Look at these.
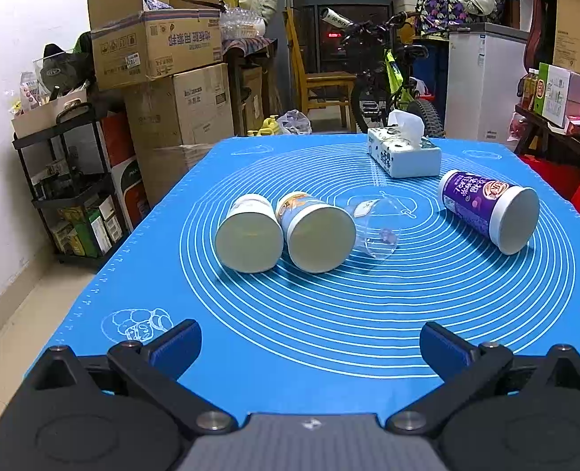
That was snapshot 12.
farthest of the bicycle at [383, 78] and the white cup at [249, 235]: bicycle
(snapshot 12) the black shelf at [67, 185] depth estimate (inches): 38.7
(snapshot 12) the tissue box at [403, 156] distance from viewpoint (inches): 19.1
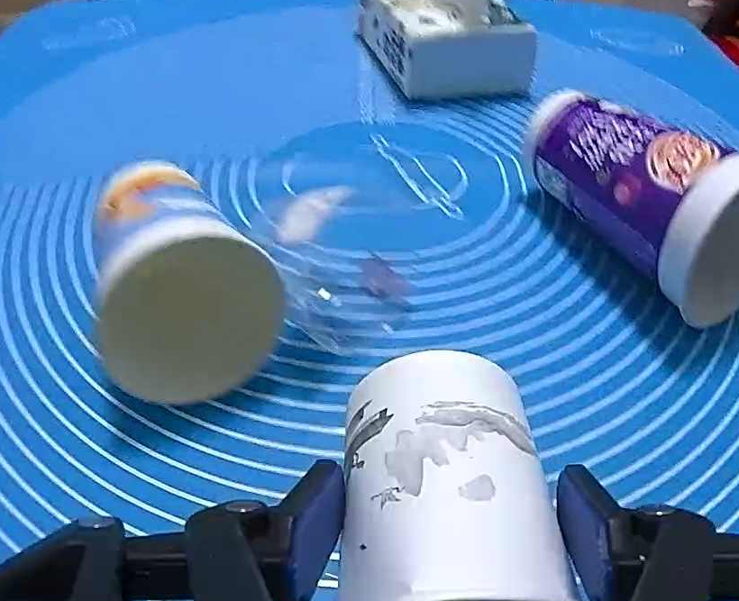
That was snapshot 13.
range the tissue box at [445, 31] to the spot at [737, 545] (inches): 14.3
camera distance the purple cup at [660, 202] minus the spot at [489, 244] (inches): -2.4
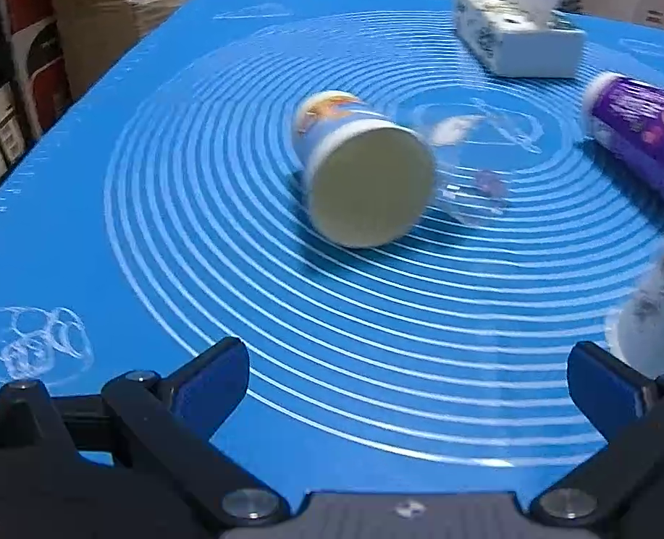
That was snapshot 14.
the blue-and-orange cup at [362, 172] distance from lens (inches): 10.2
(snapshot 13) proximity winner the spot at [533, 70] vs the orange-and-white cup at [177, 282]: orange-and-white cup at [177, 282]
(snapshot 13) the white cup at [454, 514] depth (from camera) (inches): 4.5
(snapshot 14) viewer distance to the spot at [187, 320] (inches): 10.0
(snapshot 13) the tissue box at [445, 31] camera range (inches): 15.3
